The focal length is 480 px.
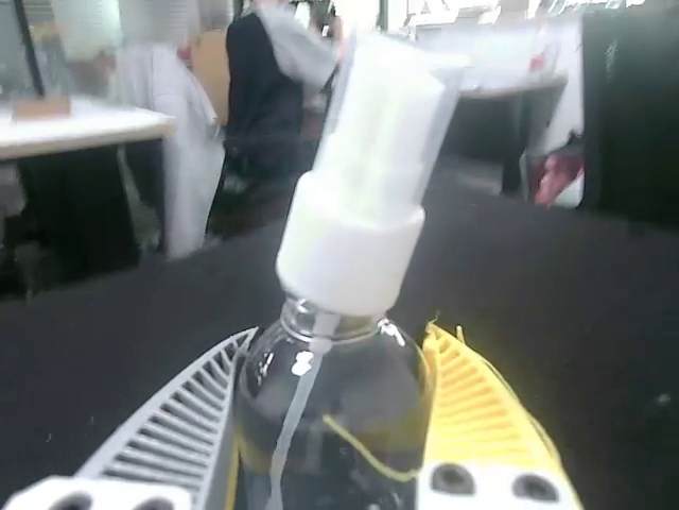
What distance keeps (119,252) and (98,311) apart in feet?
4.511

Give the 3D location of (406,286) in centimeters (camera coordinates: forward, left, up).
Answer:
(34.9, -5.8, -2.7)

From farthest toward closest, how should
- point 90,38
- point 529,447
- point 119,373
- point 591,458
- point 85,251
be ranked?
point 90,38
point 85,251
point 119,373
point 591,458
point 529,447

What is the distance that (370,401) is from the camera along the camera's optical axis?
94 millimetres

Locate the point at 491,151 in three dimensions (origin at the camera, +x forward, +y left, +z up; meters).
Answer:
(2.802, -0.952, 0.566)

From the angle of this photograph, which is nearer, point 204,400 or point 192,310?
point 204,400

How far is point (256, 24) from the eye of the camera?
162.7cm

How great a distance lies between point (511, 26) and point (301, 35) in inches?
62.38

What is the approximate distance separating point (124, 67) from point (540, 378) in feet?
5.807

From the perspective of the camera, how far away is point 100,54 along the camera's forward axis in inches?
91.71

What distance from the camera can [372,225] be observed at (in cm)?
8.5

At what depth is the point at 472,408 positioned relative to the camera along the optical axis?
9.5 cm

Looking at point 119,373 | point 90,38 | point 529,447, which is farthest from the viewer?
point 90,38

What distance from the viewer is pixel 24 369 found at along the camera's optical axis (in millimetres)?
277

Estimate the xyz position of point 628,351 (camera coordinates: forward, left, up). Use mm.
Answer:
(268, -167, -56)

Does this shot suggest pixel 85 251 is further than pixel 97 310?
Yes

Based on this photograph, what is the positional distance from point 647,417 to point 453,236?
0.232m

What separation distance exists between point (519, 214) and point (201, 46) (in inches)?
90.00

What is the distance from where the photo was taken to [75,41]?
2.258 metres

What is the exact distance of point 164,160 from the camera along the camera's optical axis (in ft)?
4.986

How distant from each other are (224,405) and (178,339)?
0.708ft

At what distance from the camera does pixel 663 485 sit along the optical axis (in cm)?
18.8
